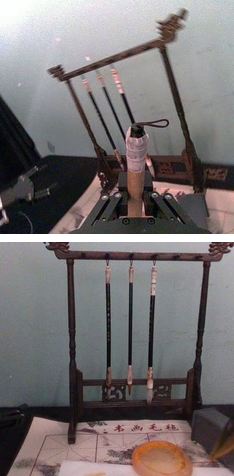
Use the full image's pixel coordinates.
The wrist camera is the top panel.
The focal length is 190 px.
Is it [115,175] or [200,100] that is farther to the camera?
[115,175]

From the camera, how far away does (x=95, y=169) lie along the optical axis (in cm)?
69.5

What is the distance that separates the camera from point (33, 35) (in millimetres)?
640

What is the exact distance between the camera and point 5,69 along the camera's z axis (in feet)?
2.760

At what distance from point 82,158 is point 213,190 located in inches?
21.70

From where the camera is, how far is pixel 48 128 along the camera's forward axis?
35.30 inches

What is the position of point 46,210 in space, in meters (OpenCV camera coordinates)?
(-0.216, 0.288, 0.600)

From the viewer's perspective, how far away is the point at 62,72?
0.463 metres

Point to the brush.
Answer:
(136, 146)

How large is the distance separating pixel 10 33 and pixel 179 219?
81.4 cm

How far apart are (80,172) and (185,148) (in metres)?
0.465

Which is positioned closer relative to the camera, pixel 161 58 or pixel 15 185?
pixel 161 58

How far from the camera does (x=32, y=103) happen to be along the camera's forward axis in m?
0.860

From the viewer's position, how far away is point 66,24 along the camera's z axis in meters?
0.544

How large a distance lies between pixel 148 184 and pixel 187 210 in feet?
0.775

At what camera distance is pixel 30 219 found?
0.590m

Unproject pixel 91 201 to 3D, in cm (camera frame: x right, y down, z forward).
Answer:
(-7.2, 24.0, 54.7)
